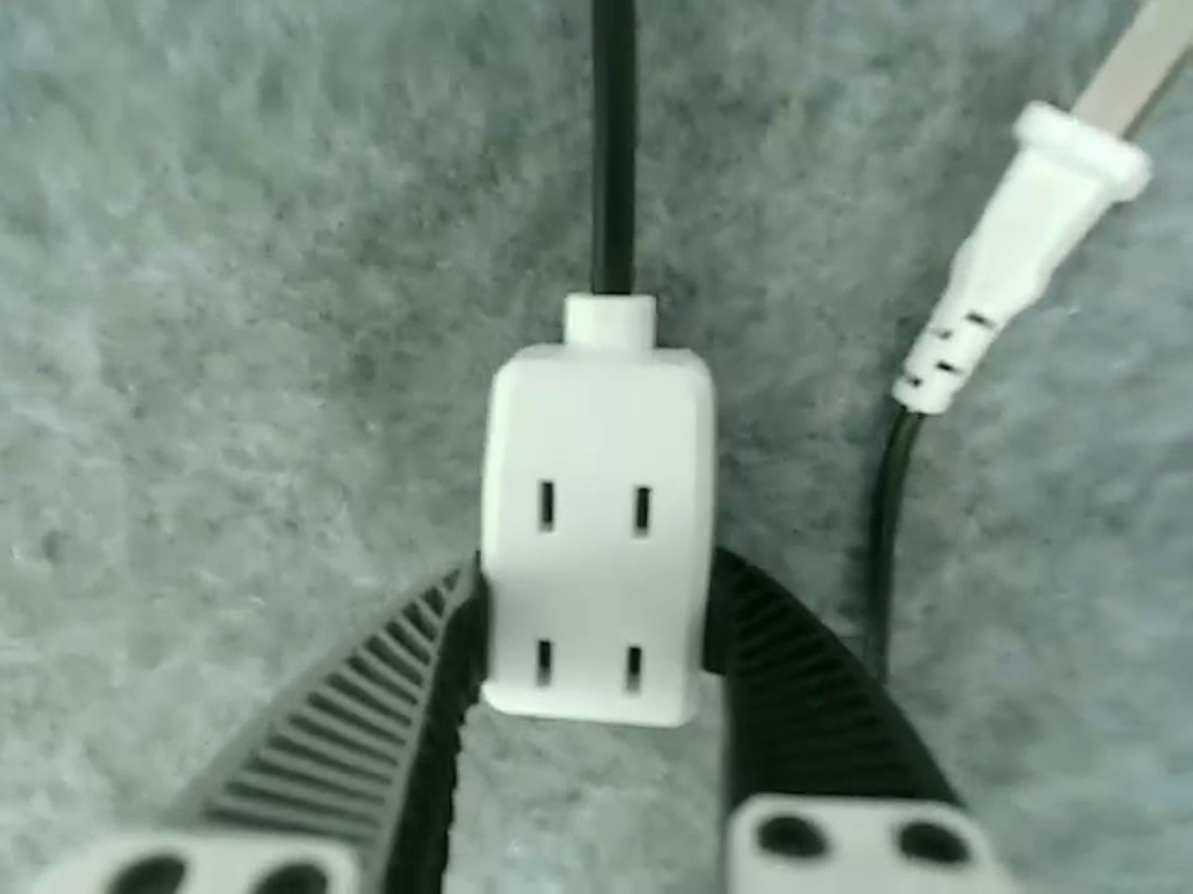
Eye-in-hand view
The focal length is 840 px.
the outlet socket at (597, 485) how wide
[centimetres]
Approx. 3.0cm.
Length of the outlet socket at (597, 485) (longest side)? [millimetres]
Approx. 57mm.
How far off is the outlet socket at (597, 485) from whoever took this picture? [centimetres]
Approx. 10.9cm.
